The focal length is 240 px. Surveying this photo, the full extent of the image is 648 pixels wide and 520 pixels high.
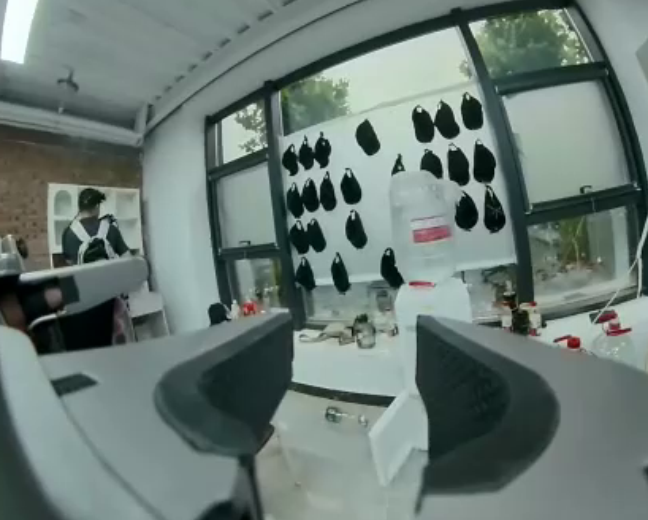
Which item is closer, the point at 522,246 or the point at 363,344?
the point at 522,246

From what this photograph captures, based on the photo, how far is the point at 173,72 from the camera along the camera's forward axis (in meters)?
1.730

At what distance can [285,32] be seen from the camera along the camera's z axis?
1.283 meters

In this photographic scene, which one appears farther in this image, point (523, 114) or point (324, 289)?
point (324, 289)

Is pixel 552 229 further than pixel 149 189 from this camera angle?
No

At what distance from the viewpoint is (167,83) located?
1.875m

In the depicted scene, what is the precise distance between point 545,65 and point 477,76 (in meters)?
0.526

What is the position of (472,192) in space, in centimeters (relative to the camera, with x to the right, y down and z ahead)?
(92.1, -38.6, 126.3)

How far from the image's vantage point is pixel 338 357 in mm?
1579

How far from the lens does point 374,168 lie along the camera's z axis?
1543mm

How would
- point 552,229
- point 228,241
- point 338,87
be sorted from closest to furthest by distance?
point 552,229 < point 338,87 < point 228,241

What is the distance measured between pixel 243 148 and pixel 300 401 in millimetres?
2222

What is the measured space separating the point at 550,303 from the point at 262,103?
285.4cm

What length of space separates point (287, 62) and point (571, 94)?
84.53 inches

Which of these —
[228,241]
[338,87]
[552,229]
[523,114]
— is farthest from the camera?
[228,241]

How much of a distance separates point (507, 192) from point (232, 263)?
2.452 metres

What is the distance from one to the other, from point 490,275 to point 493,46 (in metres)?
1.577

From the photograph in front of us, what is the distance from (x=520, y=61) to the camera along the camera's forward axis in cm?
88.3

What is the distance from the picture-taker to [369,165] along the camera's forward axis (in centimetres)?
155.6

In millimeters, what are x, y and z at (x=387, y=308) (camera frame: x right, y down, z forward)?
(450, 360, 1724)

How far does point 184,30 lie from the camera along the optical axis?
124.9 cm

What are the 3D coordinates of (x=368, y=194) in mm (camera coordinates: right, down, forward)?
(307, -455, 1605)

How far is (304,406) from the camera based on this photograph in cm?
164.6
